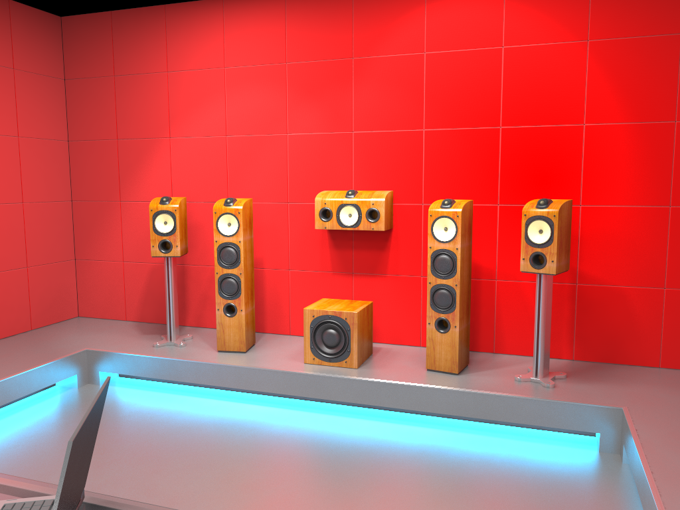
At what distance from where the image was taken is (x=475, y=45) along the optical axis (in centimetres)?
379

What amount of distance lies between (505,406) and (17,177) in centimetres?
384

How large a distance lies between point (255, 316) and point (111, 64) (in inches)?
91.4

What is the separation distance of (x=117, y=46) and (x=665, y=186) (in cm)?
407

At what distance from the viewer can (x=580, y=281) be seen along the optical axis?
375 centimetres

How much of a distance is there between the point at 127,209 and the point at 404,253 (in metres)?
2.33

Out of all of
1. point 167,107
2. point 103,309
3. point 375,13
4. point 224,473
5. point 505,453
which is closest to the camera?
point 224,473

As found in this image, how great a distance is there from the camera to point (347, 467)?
2910 mm

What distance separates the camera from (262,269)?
448 cm

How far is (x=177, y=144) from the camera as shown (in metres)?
4.59

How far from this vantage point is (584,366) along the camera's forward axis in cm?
368

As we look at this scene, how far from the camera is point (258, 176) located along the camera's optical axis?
4.40 m

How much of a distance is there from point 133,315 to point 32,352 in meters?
0.98

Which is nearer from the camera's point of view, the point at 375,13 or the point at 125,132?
the point at 375,13

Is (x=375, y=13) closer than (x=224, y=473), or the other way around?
(x=224, y=473)

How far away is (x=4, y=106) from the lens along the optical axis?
4336mm

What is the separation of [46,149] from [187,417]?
2.60 m

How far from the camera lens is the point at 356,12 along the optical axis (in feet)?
13.2

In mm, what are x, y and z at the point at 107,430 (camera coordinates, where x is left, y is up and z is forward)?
(1326, -1001, 3355)

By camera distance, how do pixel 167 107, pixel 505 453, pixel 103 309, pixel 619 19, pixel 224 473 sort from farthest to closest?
pixel 103 309, pixel 167 107, pixel 619 19, pixel 505 453, pixel 224 473

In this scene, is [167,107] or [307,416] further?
[167,107]

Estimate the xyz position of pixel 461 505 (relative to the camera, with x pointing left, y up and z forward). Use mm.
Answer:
(-532, -1092, 2572)

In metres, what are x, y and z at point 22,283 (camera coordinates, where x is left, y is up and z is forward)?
(2.45, -0.22, 4.55)
